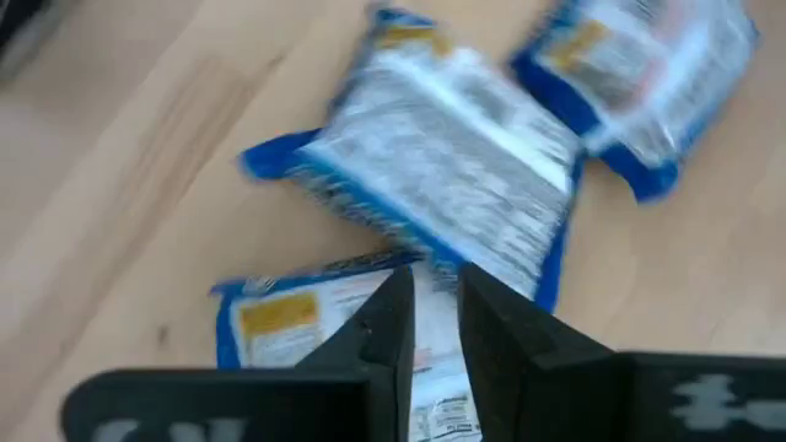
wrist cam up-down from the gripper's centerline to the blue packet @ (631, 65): 5.9 centimeters up
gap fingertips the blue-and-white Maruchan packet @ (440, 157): 8.7 centimeters
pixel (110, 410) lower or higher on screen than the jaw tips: lower
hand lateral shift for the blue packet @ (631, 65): 11.2 centimeters to the right
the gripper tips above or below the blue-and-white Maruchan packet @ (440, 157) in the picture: below
